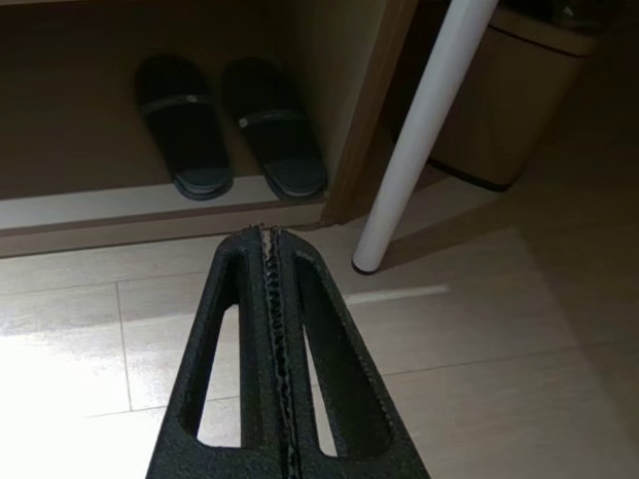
Guess how far pixel (92, 396) is from the lens. [centimetres]
Answer:
79.2 centimetres
Depth estimate for pixel (23, 430), please. [centimetres]
Answer:
74.8 centimetres
I'd like the distance from the camera to pixel (121, 251). [centimetres]
Answer:
92.2 centimetres
